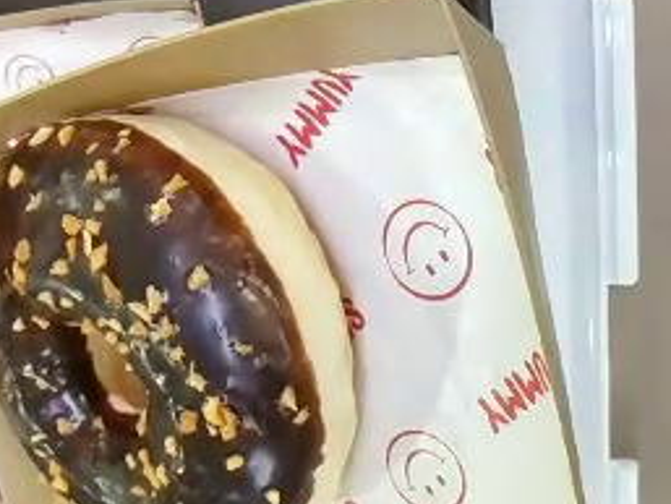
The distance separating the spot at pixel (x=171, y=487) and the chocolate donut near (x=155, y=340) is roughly 0.030 metres.
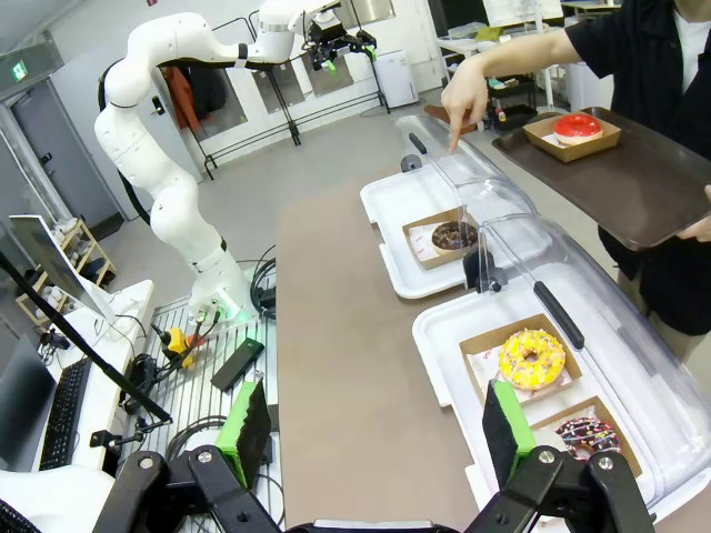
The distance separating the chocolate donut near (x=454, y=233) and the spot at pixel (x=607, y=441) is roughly 0.499 metres.
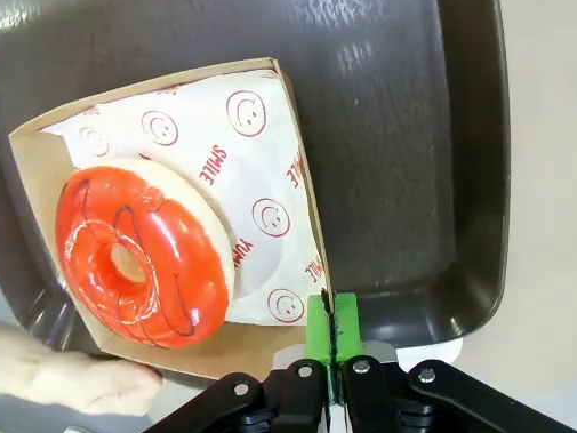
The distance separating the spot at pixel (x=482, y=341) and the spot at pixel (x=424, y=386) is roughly 0.451 metres.
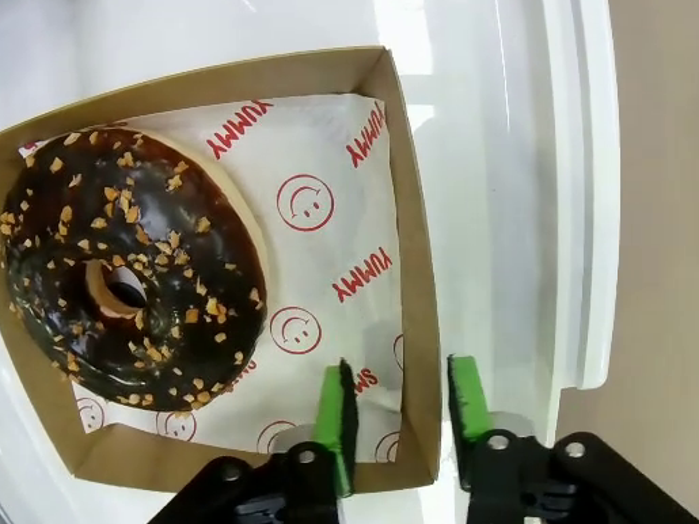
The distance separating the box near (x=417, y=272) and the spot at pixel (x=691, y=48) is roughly 0.125 metres.
